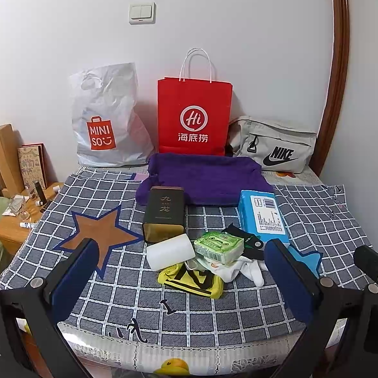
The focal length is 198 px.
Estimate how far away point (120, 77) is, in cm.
44.8
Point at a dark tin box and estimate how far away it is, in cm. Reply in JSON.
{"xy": [165, 212], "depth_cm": 37.5}
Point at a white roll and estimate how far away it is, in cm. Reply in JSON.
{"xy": [171, 251], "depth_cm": 31.9}
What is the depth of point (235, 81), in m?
0.628
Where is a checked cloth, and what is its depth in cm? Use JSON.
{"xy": [108, 285], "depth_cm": 29.8}
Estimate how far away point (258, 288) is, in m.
0.305
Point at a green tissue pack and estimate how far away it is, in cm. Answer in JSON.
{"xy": [219, 246], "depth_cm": 30.8}
